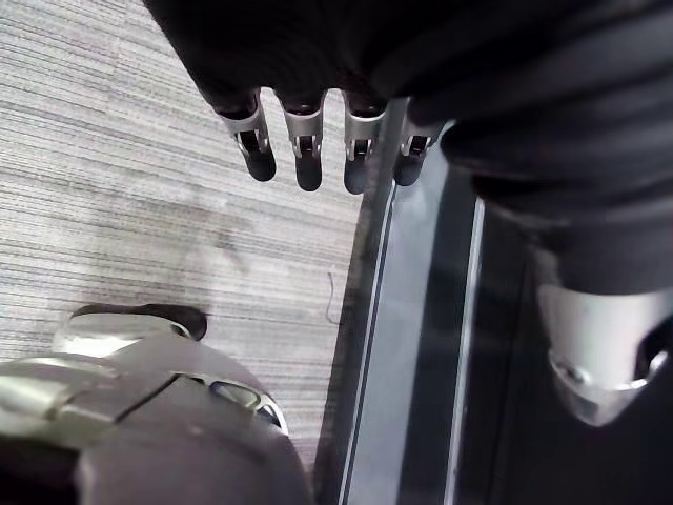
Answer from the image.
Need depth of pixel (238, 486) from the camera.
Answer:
11.3 centimeters
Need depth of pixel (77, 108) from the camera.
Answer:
47.9 centimeters
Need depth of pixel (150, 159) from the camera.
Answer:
52.0 centimeters
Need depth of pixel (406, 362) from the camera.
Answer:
55.9 centimeters
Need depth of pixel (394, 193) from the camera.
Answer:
55.4 centimeters
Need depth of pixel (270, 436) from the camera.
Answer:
15.6 centimeters
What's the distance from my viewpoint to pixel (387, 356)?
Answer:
54.3 centimeters
